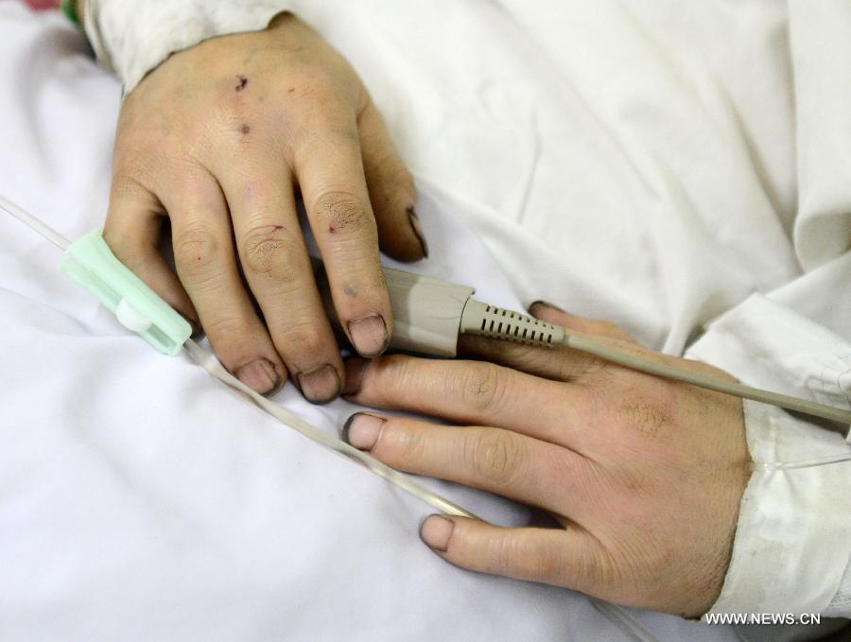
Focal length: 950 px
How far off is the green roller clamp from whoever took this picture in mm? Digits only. 313
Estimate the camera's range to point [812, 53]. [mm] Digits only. 361
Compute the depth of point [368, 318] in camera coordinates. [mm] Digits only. 311
